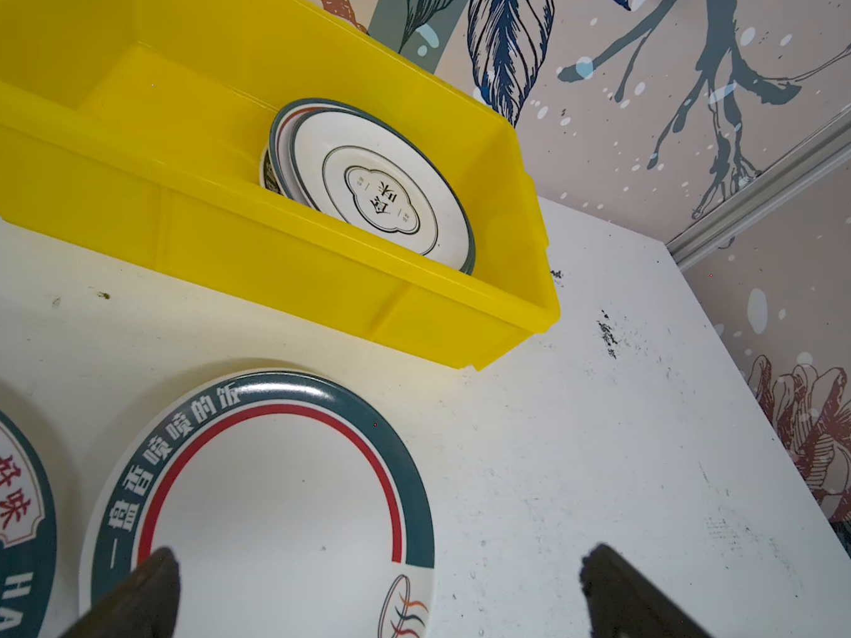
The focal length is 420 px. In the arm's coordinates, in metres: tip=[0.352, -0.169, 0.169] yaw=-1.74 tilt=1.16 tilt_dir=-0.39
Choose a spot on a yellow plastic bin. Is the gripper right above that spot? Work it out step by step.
Yellow plastic bin: at (104, 77)
Spot straight below the gripper: (234, 623)
Gap right in the picture ≈ -0.168 m
Gap up in the picture ≈ 0.337 m
Picture right, in the arm's axes = (cos(yaw), sin(yaw)) = (cos(-1.74), sin(-1.74)) = (-0.168, -0.986)
Picture up, in the arm's axes = (-sin(yaw), cos(yaw)) = (0.986, -0.168)
Move = gap right × picture right + gap up × picture up = -0.168 × (-0.168, -0.986) + 0.337 × (0.986, -0.168) = (0.361, 0.109) m
Goal = tip + move = (0.352, -0.169) + (0.361, 0.109) = (0.713, -0.060) m
Length of the move = √(0.361² + 0.109²) = 0.377 m
Lined up (within 0.02 m)? 0.377 ≥ 0.02, so no
